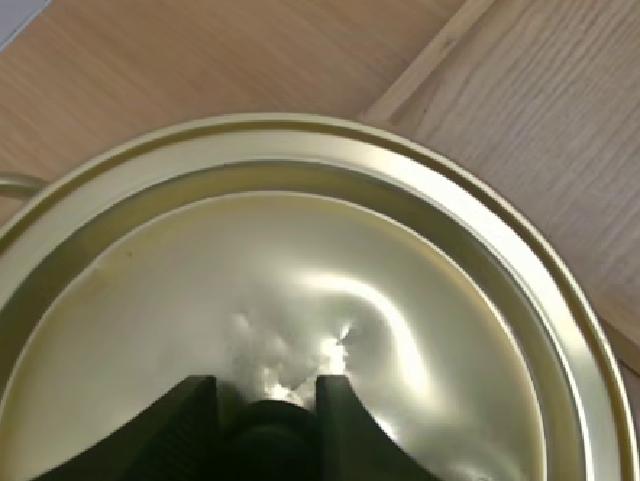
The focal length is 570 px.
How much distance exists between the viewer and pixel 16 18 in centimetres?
24.7

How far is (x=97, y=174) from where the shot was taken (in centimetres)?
13.6

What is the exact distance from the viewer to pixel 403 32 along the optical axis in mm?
242

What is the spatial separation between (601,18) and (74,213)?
21.7 cm

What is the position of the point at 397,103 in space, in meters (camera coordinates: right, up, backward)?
(0.029, 0.051, -0.211)

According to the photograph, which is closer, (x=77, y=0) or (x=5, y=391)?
(x=5, y=391)

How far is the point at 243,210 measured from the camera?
14.3cm

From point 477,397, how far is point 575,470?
29 millimetres

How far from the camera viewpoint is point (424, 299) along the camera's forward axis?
0.464 ft

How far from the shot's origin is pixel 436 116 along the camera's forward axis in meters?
0.225

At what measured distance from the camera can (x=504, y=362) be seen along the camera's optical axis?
0.457 feet

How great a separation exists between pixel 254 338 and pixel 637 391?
0.518 feet

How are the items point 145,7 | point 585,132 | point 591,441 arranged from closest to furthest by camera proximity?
1. point 591,441
2. point 585,132
3. point 145,7

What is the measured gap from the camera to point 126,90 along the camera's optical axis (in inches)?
9.46

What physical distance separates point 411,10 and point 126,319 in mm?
180

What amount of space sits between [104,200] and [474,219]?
8.9 cm

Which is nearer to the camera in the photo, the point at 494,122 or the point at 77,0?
the point at 494,122

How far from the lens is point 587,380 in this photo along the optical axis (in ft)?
0.436

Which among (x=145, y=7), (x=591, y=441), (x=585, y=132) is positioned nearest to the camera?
(x=591, y=441)

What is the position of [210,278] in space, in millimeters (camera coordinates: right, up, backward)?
(-27, -10, -142)

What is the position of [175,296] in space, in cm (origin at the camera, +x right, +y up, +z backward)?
(-3.6, -1.4, -14.2)

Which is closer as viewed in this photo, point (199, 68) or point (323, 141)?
point (323, 141)

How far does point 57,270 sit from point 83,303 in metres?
0.010
